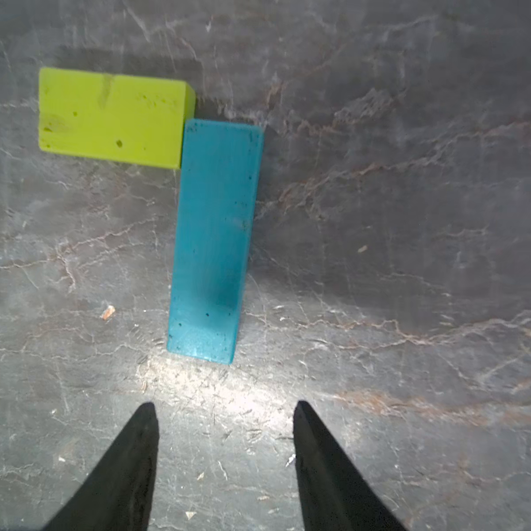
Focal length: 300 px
How far away from the viewer does the lime block at (112, 117) sit? (in inches)
about 4.5 in
am I lined up on the lime block at (112, 117) to within 2 in
no
Calculate the tool-frame translation, excluding approach, that aligns the gripper with the teal block at (214, 239). (in inches)
left: 0.2 in and up: 1.6 in
After going 0.7 in forward, am I still short of the teal block at (214, 239)?
yes
